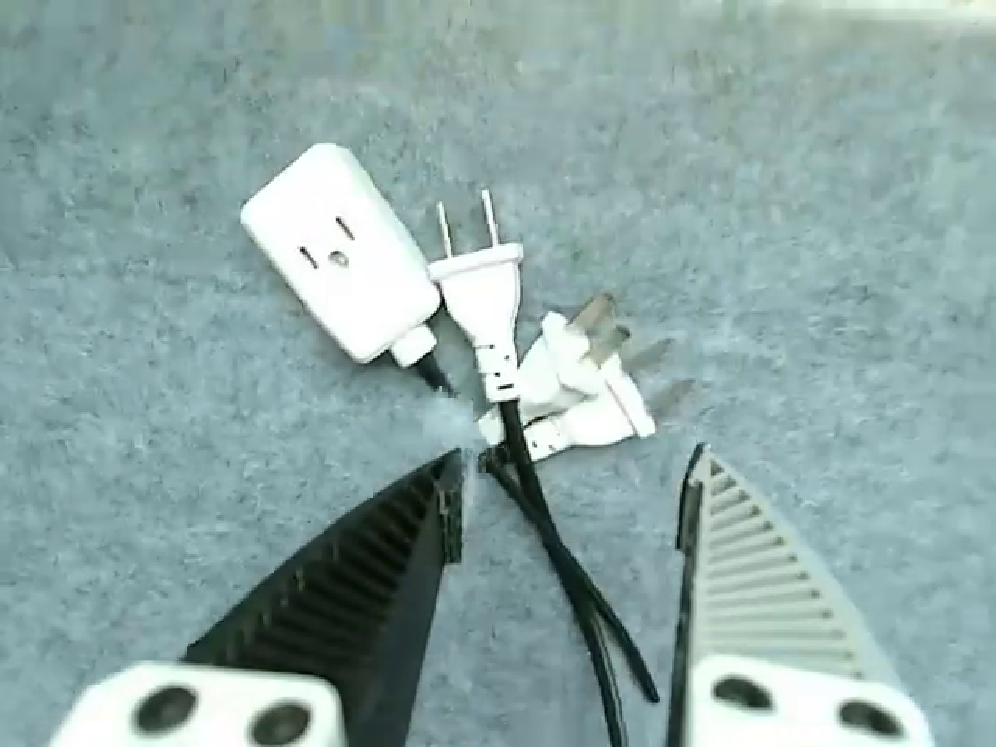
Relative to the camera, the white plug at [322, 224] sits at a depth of 173 mm.
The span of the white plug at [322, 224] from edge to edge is 32 mm.
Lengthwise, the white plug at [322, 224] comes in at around 57 mm.
